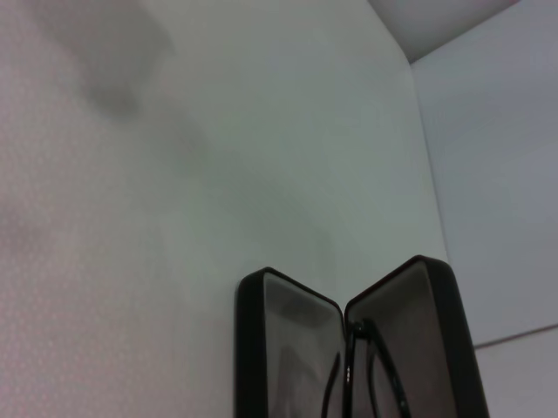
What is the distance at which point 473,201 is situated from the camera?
484 millimetres

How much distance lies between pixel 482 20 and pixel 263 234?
45.0cm

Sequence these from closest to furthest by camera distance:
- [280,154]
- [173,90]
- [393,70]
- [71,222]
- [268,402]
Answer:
[71,222] → [268,402] → [173,90] → [280,154] → [393,70]

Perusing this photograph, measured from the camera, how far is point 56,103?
0.609 ft

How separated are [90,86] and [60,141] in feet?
0.103

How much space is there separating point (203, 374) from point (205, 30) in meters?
0.182

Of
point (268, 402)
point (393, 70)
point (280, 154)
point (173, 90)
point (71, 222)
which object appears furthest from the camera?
point (393, 70)

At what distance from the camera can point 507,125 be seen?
49.8 centimetres

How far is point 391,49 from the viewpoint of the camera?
601 millimetres

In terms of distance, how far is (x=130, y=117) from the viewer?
214mm

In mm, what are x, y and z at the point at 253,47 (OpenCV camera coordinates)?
(-20, -101, 327)

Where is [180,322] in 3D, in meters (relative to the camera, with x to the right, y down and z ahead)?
(-0.039, 0.042, 0.198)

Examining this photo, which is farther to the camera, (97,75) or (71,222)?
(97,75)

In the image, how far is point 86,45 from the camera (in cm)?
20.8

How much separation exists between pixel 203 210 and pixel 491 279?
30.1 cm

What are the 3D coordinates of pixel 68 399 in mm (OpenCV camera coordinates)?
(-62, 54, 152)

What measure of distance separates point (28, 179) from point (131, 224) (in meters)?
0.040

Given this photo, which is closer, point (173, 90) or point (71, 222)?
point (71, 222)

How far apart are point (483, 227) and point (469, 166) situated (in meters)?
0.067

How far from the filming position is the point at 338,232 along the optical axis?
0.335 metres

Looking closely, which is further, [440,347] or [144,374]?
[440,347]

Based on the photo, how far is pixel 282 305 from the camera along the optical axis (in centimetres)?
24.1

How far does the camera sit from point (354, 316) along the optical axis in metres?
0.266
